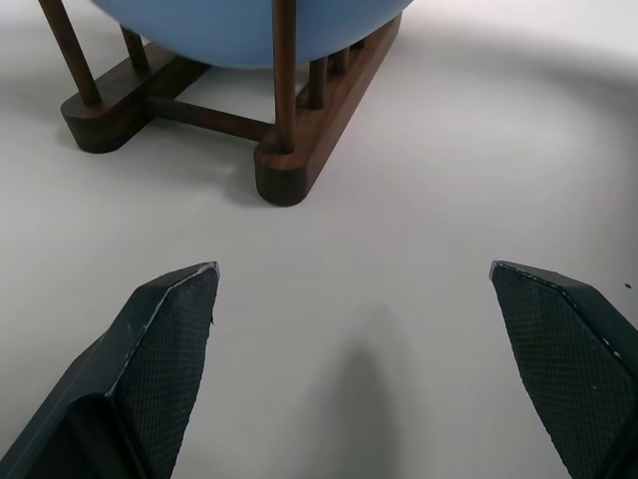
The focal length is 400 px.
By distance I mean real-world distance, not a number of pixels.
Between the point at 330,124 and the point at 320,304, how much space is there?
8.5 centimetres

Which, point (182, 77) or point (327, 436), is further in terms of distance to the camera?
point (182, 77)

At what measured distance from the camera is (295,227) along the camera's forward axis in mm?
157

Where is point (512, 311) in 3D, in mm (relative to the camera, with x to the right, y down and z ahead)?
(46, 16, 92)

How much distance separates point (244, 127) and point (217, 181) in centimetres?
2.9

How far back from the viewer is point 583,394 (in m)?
0.07

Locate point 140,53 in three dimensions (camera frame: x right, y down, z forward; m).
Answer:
(-0.091, -0.096, 0.197)

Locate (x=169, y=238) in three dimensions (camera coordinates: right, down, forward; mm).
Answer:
(-57, -2, 149)

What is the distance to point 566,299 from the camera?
0.237 feet

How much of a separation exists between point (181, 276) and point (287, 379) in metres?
0.05

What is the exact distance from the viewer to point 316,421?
110 mm

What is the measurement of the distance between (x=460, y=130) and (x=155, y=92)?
0.16 meters

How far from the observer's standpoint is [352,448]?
0.11m

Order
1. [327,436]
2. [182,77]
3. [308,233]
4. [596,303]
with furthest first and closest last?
[182,77] > [308,233] > [327,436] > [596,303]

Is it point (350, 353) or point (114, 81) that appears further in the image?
point (114, 81)

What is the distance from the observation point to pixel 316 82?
17.6cm

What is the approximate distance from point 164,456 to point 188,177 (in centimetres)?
12.7

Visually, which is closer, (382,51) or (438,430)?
(438,430)

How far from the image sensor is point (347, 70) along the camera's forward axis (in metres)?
0.20

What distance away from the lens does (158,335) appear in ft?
0.22

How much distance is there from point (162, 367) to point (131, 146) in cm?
14.6

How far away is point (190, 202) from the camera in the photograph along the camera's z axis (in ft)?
0.53

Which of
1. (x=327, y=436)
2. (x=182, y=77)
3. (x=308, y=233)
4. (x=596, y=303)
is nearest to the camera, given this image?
(x=596, y=303)
